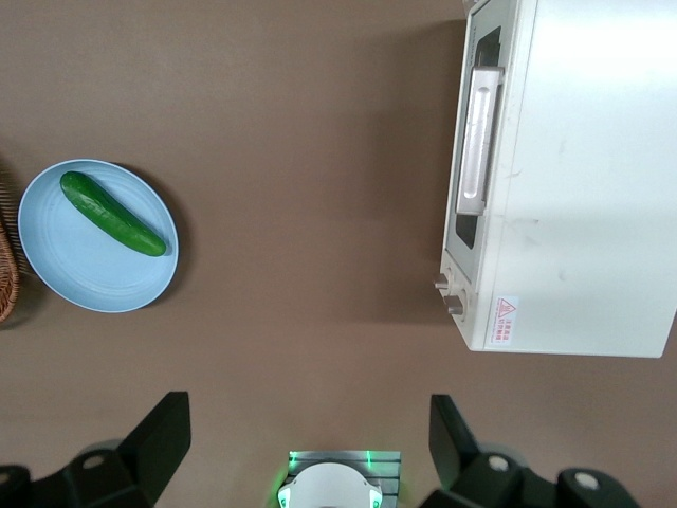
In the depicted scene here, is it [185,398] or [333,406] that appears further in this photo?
[333,406]

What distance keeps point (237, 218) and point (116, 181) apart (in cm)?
17.1

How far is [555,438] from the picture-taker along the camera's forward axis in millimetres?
711

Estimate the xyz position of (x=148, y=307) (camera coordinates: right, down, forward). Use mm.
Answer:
(-303, 82, 631)

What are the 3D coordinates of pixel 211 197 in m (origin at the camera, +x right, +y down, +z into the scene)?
(-0.188, -0.081, 0.579)

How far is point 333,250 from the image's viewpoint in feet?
1.982

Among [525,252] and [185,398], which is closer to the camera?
[185,398]

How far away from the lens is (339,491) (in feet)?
2.217

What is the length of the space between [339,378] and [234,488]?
1.004 ft

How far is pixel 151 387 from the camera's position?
677 mm

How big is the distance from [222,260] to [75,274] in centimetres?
22.0

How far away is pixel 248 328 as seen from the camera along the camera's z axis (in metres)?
0.643

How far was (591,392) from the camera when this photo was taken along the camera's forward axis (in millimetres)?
681

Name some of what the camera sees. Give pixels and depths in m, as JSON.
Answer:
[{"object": "door", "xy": [477, 148], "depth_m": 0.377}]

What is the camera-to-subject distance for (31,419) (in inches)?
27.37

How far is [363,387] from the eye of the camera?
678 millimetres

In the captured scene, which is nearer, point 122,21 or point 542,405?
point 122,21

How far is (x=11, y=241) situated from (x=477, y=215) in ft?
2.091
